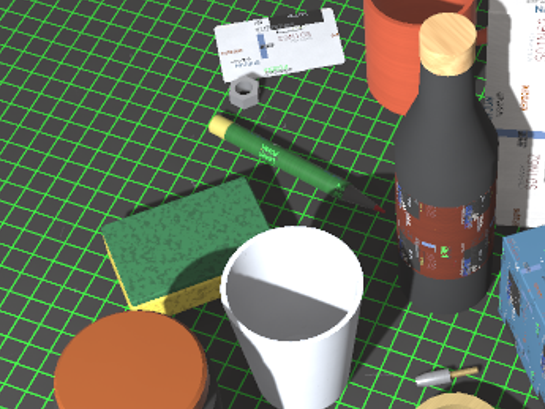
Question: What's the camera's distance to the card located at x=278, y=45 in cm?
Answer: 118.4 cm

Question: What's the camera's distance to the sponge located at x=182, y=247 in cm?
Answer: 105.3 cm

Question: What's the camera's distance to pixel x=71, y=398 in cm?
Answer: 87.5 cm

